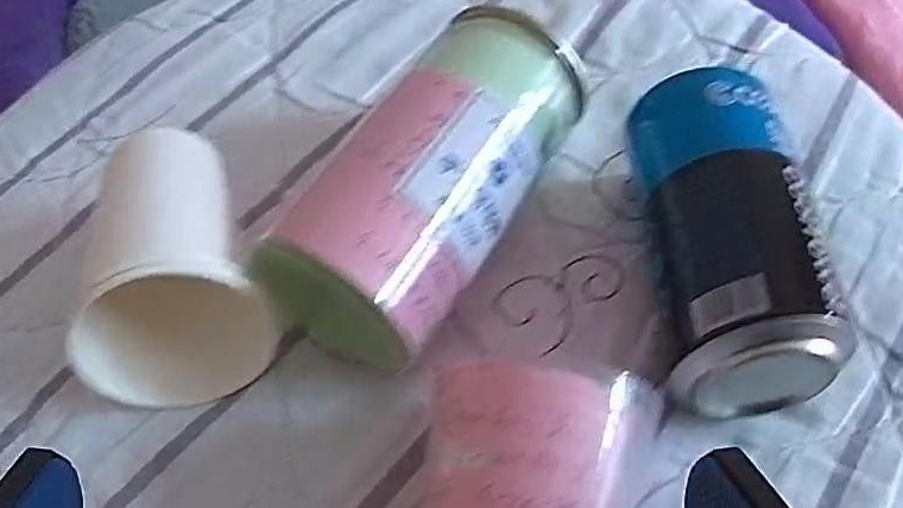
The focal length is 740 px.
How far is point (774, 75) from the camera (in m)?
0.322
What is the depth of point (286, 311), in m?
0.262
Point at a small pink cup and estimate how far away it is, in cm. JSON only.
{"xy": [525, 496], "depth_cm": 18.0}
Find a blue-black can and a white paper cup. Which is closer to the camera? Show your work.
Blue-black can: at (732, 242), depth: about 20.7 cm
White paper cup: at (165, 287), depth: about 24.4 cm
Compare the depths: 20.7 < 24.4
Closer to the camera: blue-black can
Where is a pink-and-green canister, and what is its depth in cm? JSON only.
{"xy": [423, 217], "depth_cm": 23.3}
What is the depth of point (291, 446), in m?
0.253
